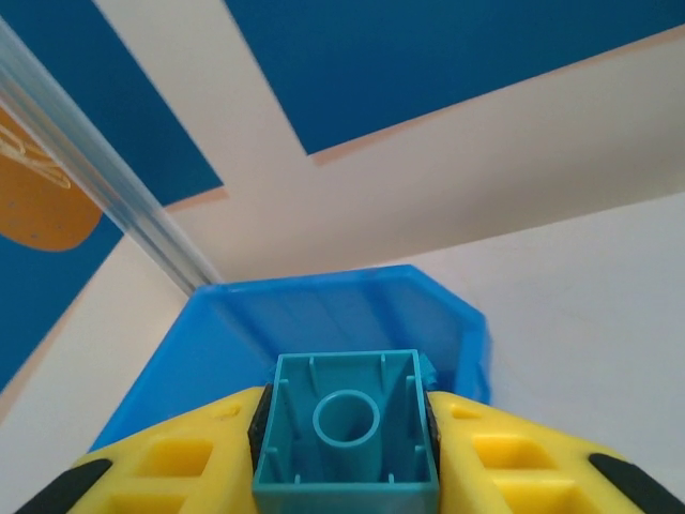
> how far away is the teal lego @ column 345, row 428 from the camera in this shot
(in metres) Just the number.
0.083
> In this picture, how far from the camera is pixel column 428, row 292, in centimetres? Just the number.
28.2
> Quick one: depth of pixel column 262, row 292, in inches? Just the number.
13.4
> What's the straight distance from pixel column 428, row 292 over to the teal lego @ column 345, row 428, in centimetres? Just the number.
20.7
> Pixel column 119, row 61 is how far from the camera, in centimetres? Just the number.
40.9
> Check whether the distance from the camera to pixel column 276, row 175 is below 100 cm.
Yep
